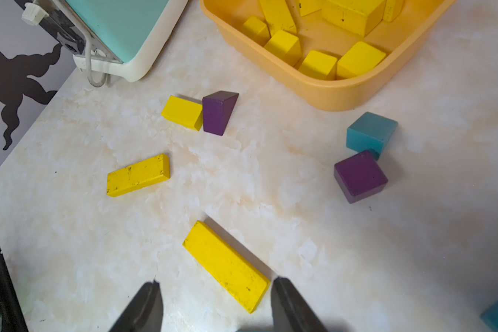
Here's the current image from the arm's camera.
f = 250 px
Question: After turning the picture upside down, would the yellow bar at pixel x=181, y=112 end up nearer the bottom edge than the yellow block at pixel x=233, y=271?
Answer: Yes

Question: Would a rightward sideways sweep of the gripper, in the camera's view, be the direction that could clip the yellow bar?
Answer: No

